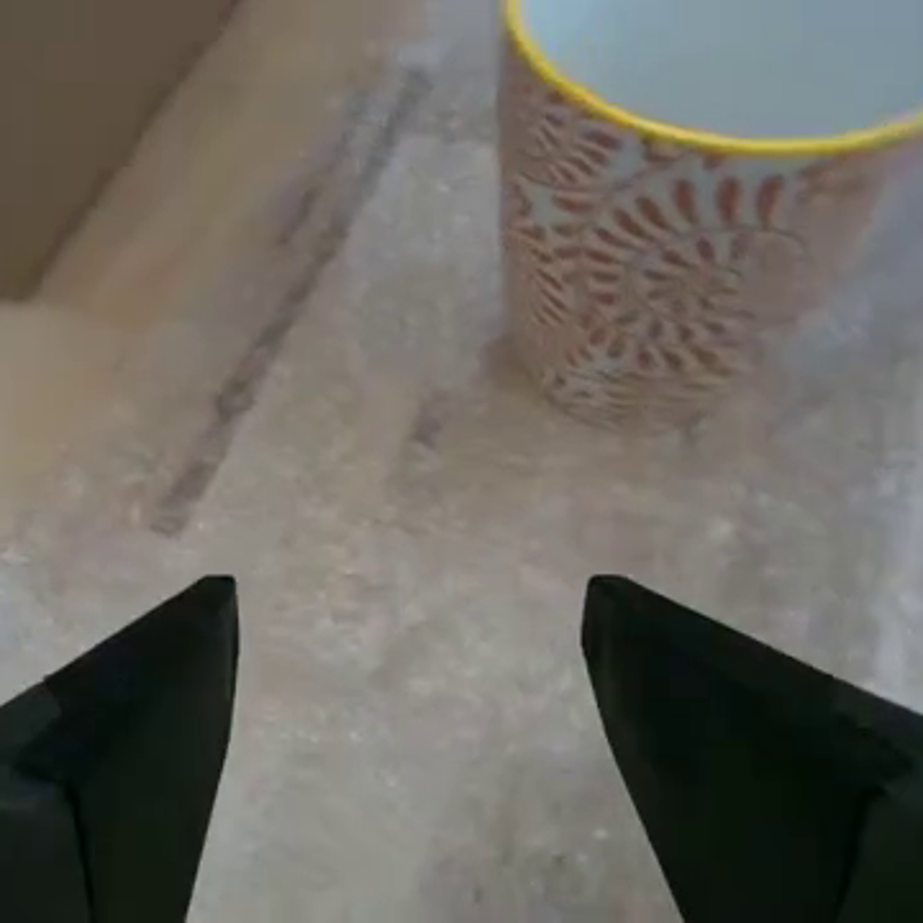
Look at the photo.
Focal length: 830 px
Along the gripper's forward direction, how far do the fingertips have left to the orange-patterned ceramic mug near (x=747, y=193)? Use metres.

About 0.049 metres

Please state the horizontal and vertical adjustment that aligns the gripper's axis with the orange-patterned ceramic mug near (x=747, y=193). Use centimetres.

Right: 5.6 centimetres, up: 5.2 centimetres

